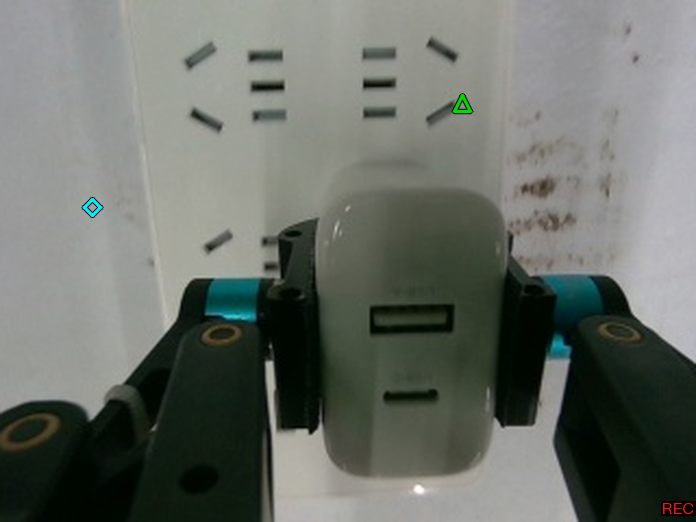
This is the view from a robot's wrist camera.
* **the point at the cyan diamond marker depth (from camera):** 13.9 centimeters
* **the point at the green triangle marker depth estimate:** 10.9 centimeters
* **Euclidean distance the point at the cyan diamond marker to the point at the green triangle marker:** 10.8 centimeters
